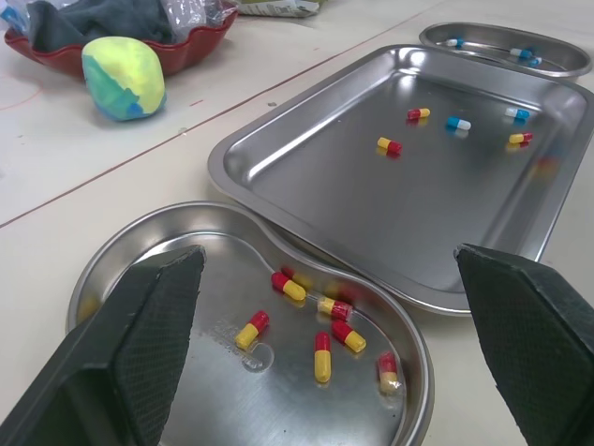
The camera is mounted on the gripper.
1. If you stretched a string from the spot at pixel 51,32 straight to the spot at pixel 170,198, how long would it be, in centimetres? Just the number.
21.9
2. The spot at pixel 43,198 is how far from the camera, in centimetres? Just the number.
25.9
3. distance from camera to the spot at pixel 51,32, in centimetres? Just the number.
33.1
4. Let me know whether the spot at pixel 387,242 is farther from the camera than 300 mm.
no
